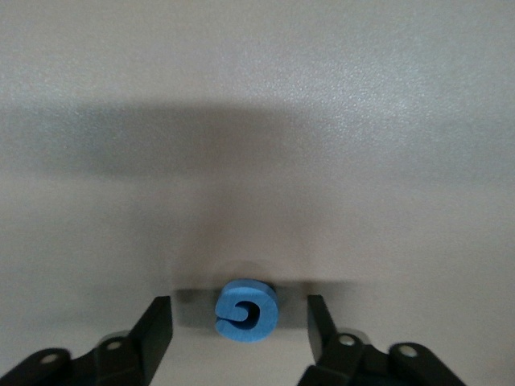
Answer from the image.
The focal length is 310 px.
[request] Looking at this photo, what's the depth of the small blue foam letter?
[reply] It's roughly 0.14 metres from the lens.
